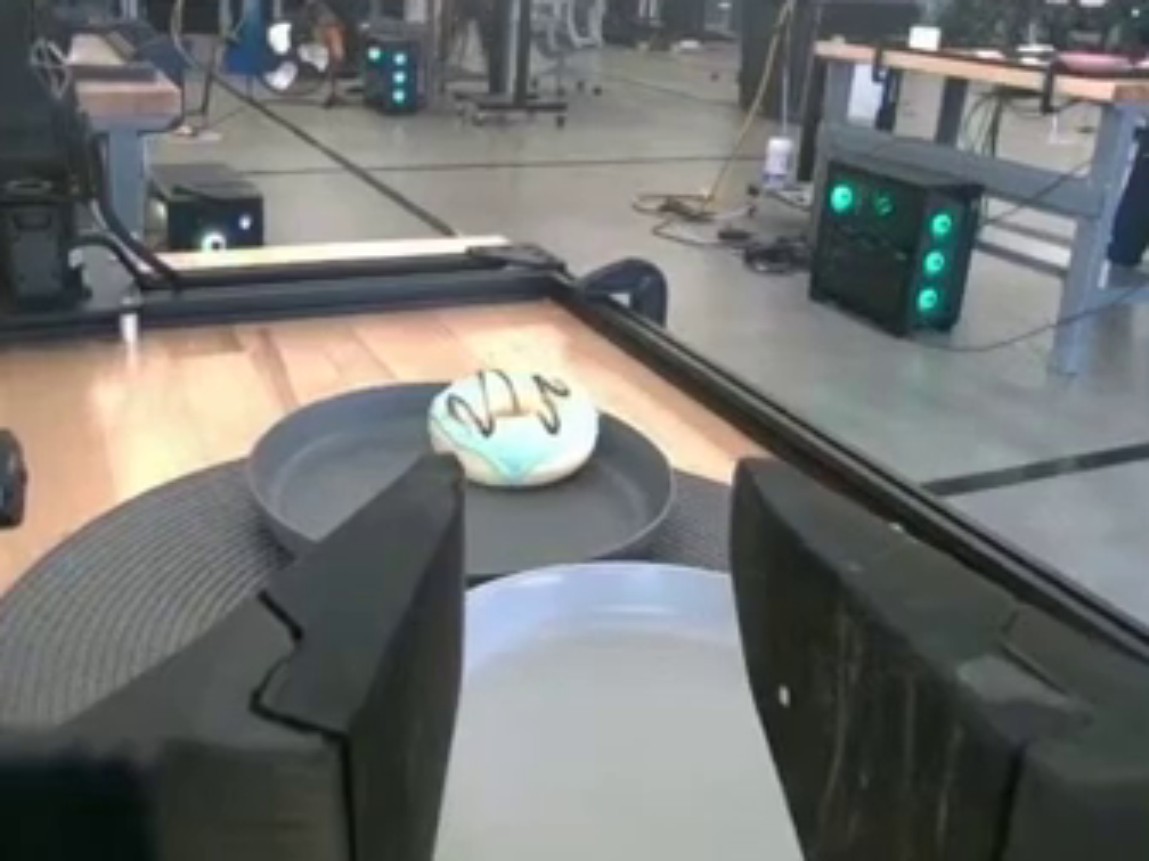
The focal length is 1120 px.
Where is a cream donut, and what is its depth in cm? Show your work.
Location: (511, 421)
Endpoints: (429, 428), (596, 428)
Apparent span = 596 - 429 = 167 px
Actual span ≈ 8.0 cm
Depth = focal length × actual span / apparent span = 1120 × 8.0 / 167 = 53.7 cm
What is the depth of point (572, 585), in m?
0.421
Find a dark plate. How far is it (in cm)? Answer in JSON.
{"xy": [329, 456], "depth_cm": 55.2}
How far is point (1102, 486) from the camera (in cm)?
256.7
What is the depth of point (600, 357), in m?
0.732
